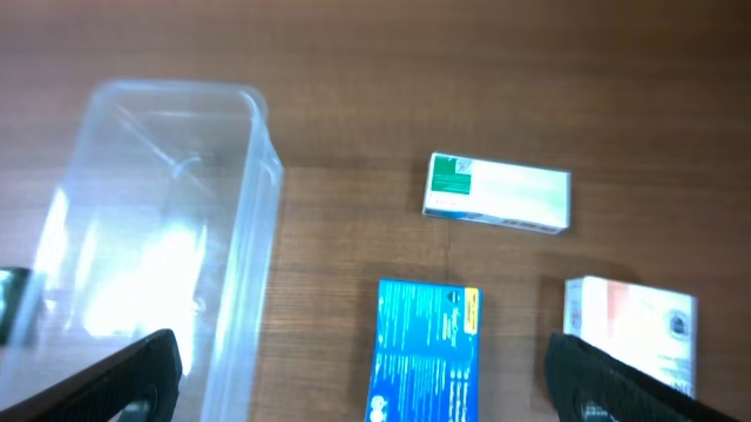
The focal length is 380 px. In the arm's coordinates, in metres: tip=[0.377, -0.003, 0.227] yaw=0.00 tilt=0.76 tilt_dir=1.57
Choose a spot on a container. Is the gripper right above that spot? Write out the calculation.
Container: pixel (155, 251)
Going straight down, the gripper lands at: (372, 342)
Offset right in the picture ≈ -0.200 m
Offset up in the picture ≈ 0.075 m
Picture right, in the arm's axes = (cos(yaw), sin(yaw)) = (cos(0.00), sin(0.00)) = (1.000, 0.000)
Picture up, in the arm's axes = (-sin(yaw), cos(yaw)) = (0.000, 1.000)
Move = offset right × picture right + offset up × picture up = -0.200 × (1.000, 0.000) + 0.075 × (0.000, 1.000) = (-0.200, 0.075) m
Target = tip + move = (0.377, -0.003) + (-0.200, 0.075) = (0.177, 0.072) m
Length of the move = √((-0.200)² + 0.075²) = 0.214 m
Lined up (within 0.02 m)? 0.214 ≥ 0.02, so no
